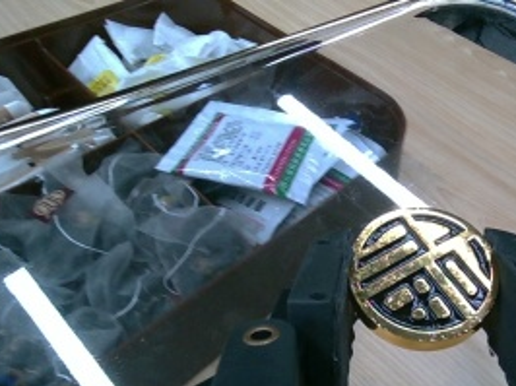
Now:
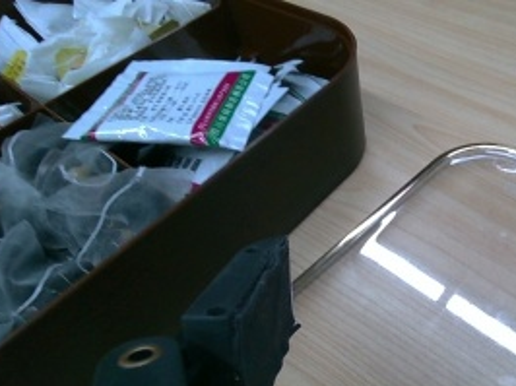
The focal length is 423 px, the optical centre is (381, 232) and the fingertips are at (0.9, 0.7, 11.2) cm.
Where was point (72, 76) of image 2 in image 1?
[158, 107]
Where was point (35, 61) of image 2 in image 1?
[126, 87]
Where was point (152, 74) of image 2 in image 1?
[229, 118]
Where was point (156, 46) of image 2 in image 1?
[231, 90]
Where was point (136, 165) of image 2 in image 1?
[216, 204]
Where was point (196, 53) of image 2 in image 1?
[265, 101]
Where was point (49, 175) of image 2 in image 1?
[140, 199]
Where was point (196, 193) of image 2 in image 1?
[272, 241]
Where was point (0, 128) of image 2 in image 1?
[97, 147]
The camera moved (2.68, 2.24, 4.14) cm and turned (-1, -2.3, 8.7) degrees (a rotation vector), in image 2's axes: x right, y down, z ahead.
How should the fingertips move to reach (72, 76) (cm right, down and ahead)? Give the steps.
Same point in image 1: (158, 107)
Lens distortion: small
Without the rotation = (158, 107) rotated by (1, 2.3, -8.7) degrees = (162, 135)
Shift in x = 162 − 72 = 90 px
Pixels from centre = 162 − 381 = -219 px
Depth = (focal length × move right − pixels from centre × move ahead) / shift = (423 × 2.68 − (-219) × 4.14) / 90 = (1133.64 − (-906.66)) / 90 = 2040.3 / 90 = 22.7 cm
Right of the camera ≈ -16.7 cm
Down from the camera ≈ -8.5 cm
From the fingertips = (right, down, depth) − fingertips = (-16.7, -8.5, 22.7) − (0.9, 0.7, 11.2) = (-17.6, -9.2, 11.5) cm
Is that point where the fingertips would close? no
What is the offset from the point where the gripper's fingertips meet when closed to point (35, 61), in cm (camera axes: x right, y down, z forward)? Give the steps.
Same point in image 1: (126, 87)
Lens distortion: small
Without the rotation = (126, 87) rotated by (1, 2.3, -8.7) degrees = (128, 121)
Shift in x = 128 − 35 = 93 px
Pixels from centre = 128 − 381 = -253 px
Depth = (focal length × move right − pixels from centre × move ahead) / shift = (423 × 2.68 − (-253) × 4.14) / 93 = (1133.64 − (-1047.42)) / 93 = 2181.06 / 93 = 23.5 cm
Right of the camera ≈ -19.4 cm
Down from the camera ≈ -9.6 cm
From the fingertips = (right, down, depth) − fingertips = (-19.4, -9.6, 23.5) − (0.9, 0.7, 11.2) = (-20.3, -10.3, 12.3) cm
Is that point where the fingertips would close? no
